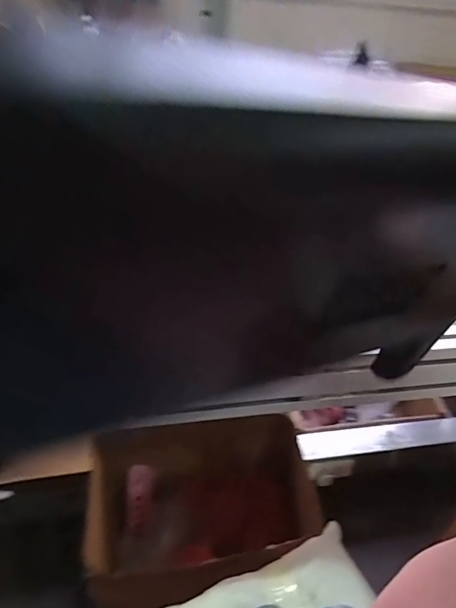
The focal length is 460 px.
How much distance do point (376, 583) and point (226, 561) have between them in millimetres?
502

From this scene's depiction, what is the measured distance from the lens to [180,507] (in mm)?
966

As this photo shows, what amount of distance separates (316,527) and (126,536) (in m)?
0.415

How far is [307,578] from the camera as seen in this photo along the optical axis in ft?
1.767

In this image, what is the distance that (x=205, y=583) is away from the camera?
683 mm

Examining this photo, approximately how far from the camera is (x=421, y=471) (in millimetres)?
1055

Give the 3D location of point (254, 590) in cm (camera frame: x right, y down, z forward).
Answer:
(3.2, 36.6, 53.2)

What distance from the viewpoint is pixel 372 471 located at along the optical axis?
1.083 meters

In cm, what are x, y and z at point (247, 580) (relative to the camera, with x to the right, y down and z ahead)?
(2.4, 36.1, 54.9)

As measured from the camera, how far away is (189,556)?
0.948 metres

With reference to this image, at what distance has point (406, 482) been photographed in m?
1.059

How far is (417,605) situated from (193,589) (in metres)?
0.561

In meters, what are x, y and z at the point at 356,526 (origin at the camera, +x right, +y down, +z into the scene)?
(0.320, 0.559, 1.047)

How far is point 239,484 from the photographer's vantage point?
98.4 centimetres

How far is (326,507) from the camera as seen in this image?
1075mm

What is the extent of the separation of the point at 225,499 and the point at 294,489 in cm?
16.0

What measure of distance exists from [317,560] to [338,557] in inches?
1.16
